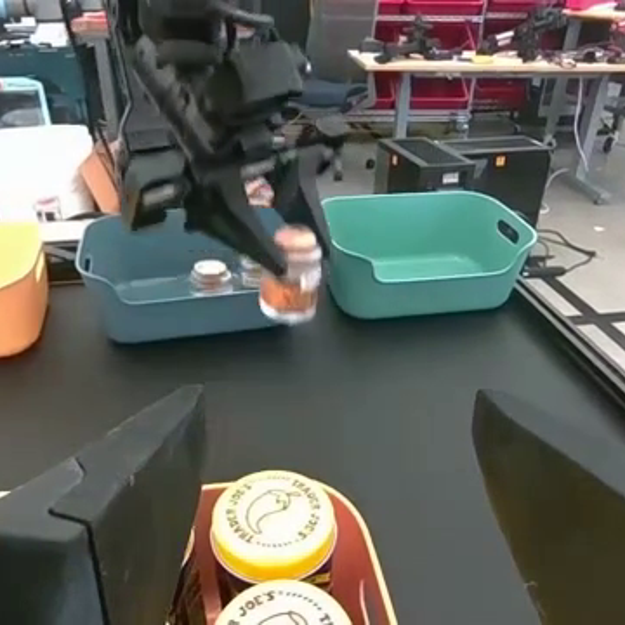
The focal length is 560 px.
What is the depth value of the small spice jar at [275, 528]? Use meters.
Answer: The depth is 0.215m.
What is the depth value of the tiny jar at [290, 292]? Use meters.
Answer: The depth is 0.392m.
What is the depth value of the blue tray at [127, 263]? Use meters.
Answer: The depth is 0.591m.
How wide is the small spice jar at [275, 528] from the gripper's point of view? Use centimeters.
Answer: Around 4.9cm across.
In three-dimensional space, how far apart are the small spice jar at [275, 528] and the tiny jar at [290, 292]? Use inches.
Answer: roughly 8.0in
